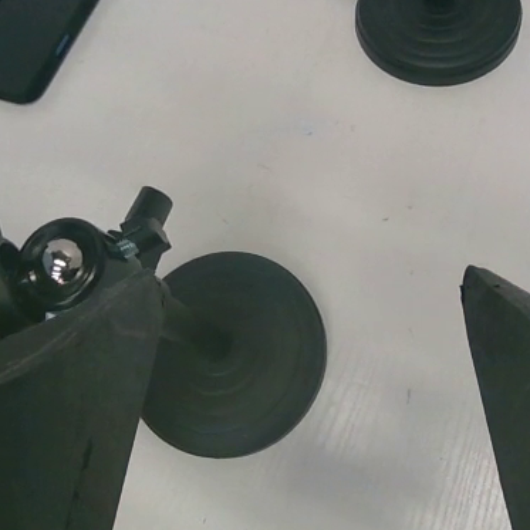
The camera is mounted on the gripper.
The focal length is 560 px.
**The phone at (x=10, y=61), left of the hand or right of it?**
The phone at (x=10, y=61)? left.

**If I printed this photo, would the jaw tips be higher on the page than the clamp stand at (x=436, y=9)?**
No.

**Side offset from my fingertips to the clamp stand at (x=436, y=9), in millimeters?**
81 millimeters right to line up with the clamp stand at (x=436, y=9).

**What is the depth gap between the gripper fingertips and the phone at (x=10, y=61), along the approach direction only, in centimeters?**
25.9 centimeters.

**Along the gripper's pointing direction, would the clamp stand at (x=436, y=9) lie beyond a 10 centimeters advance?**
yes

